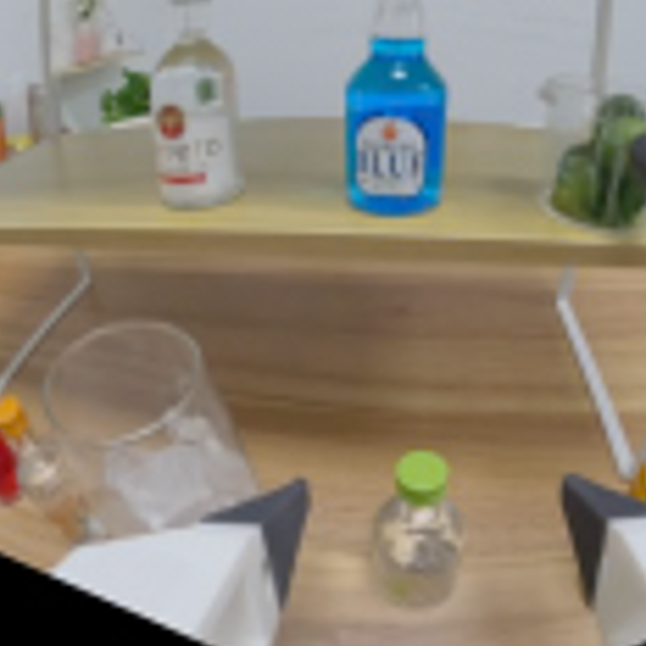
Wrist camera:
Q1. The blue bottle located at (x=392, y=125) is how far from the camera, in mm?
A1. 161 millimeters

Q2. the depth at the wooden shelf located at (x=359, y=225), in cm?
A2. 17.9 centimeters

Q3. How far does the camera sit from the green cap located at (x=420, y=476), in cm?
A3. 15.9 centimeters

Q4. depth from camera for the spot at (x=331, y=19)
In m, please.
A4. 1.645 meters

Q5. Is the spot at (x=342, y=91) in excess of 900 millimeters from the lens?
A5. yes

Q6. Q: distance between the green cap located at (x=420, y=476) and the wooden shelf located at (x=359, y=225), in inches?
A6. 3.7 inches

